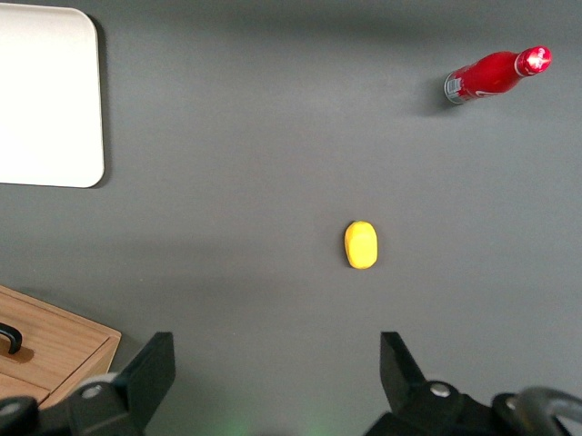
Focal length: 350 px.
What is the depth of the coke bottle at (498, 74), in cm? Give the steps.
Physical span ≈ 5.2 cm
Opposite edges: (489, 55), (506, 92)
Span in the image = √((506 − 489)² + (92 − 55)²) = 41 px
Distance = focal length × physical span / span in the image = 350 × 5.2 / 41 = 44.4 cm
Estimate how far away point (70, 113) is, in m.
0.544
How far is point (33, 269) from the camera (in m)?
0.597
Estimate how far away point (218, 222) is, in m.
0.585
